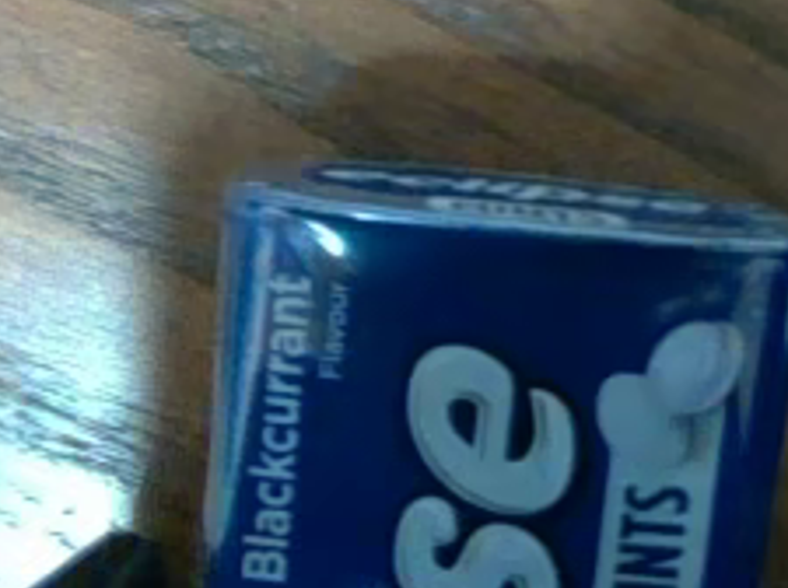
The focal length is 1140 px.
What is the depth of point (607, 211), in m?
0.08
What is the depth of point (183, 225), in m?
0.09
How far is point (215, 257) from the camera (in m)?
0.09
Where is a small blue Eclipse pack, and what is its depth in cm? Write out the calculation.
Position in the image: (513, 337)
Opposite edges: (207, 488), (766, 530)
Span in the image = sqrt((766 - 207)^2 + (530 - 488)^2) = 561 px
Actual span: about 3.6 cm
Depth = focal length * actual span / span in the image = 1140 * 3.6 / 561 = 7.3 cm
